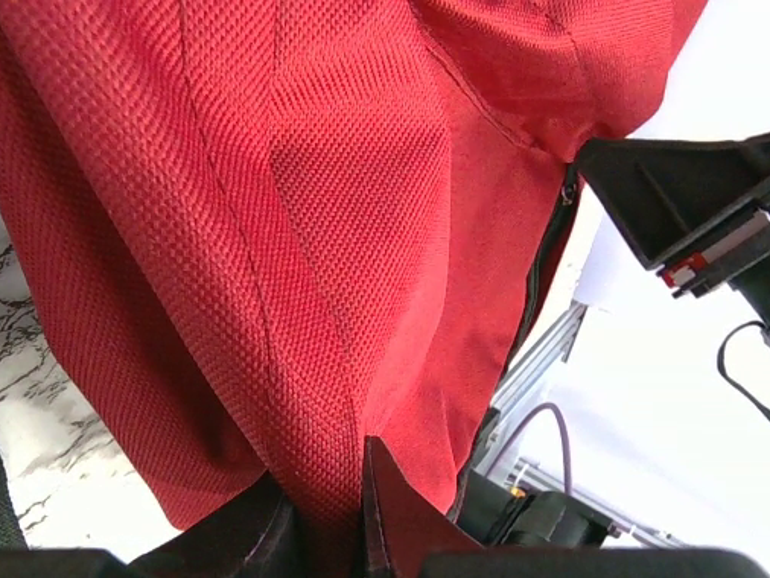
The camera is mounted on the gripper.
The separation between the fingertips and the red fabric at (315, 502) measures 39 millimeters.
